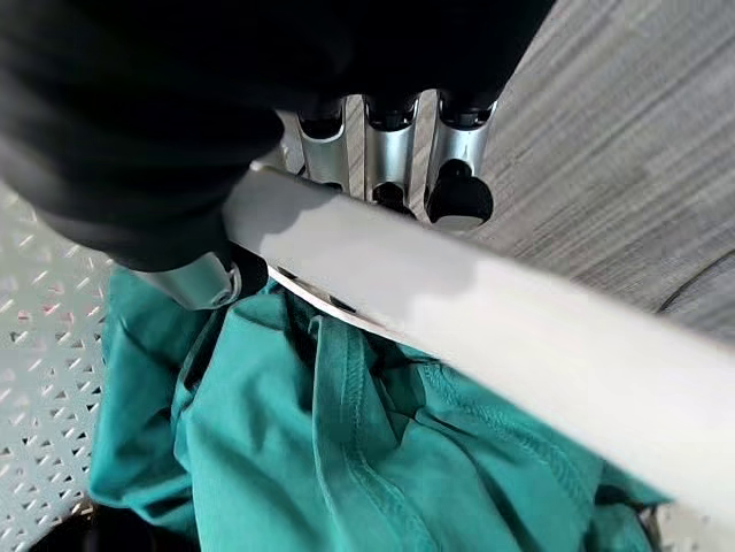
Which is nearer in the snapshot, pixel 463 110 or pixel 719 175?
pixel 463 110

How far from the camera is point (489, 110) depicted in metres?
0.11

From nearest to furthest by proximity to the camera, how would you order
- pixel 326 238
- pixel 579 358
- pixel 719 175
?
pixel 579 358, pixel 326 238, pixel 719 175

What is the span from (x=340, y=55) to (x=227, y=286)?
0.06 metres

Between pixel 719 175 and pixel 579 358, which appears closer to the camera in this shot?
pixel 579 358

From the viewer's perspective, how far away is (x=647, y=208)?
2.192 feet

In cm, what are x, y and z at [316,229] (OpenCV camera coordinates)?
(-0.8, -1.6, 8.9)

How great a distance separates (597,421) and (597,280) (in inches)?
31.12

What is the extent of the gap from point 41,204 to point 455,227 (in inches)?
3.87

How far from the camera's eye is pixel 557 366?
63 mm

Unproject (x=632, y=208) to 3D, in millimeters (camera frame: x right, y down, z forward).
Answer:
(532, -161, 687)

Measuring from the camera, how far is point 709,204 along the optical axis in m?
0.60

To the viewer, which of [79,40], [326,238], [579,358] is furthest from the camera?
[326,238]

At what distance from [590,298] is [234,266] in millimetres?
80

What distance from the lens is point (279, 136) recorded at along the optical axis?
6.7 centimetres

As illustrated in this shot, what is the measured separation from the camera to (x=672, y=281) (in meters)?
0.62

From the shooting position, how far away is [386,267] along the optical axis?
0.08 metres

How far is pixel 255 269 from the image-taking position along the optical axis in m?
0.10

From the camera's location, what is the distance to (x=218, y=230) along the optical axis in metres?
0.08

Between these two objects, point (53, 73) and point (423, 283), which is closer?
point (53, 73)

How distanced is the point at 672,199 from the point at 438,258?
0.80 metres

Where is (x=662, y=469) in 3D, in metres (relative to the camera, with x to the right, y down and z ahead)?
(0.048, 0.027, 0.056)

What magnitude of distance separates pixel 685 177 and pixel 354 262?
0.82 m
